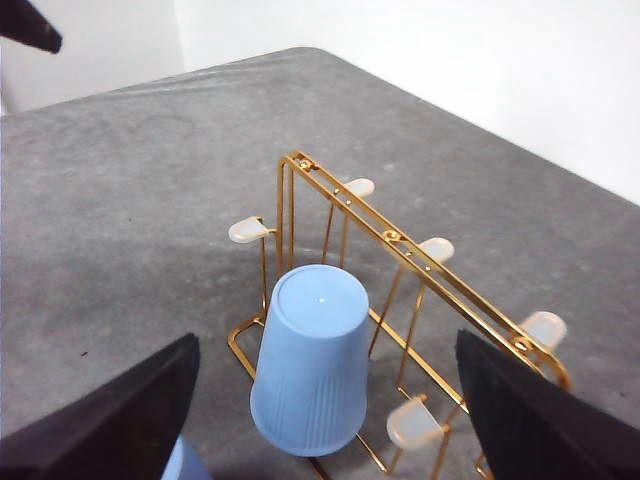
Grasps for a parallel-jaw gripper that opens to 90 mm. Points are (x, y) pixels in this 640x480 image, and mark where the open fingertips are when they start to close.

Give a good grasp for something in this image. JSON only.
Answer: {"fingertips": [[262, 307], [376, 369]]}

